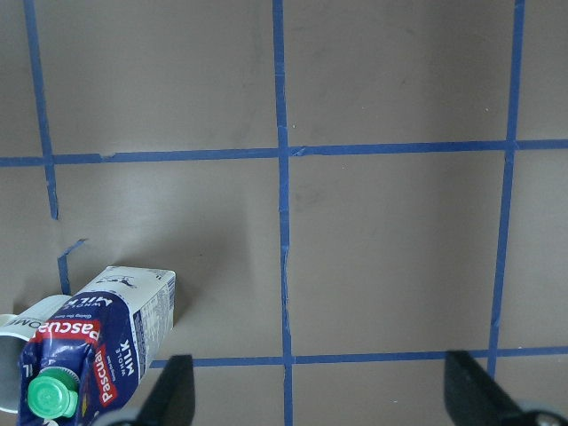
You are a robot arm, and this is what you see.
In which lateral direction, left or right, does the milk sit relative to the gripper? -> left
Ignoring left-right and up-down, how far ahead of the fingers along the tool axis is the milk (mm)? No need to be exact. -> 133 mm
